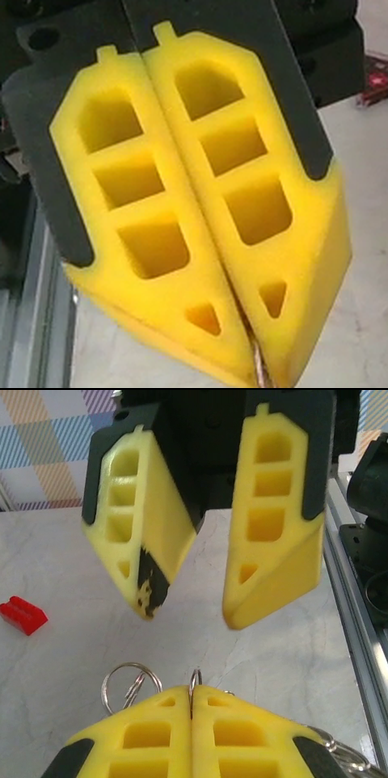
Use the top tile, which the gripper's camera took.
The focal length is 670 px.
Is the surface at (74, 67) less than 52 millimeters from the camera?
No

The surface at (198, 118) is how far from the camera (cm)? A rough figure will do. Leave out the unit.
12

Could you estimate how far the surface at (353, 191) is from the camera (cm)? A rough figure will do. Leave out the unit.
41

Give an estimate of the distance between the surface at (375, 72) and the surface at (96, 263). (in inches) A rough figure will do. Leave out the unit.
16

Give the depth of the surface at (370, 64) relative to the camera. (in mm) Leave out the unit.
489

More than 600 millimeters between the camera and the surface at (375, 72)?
No

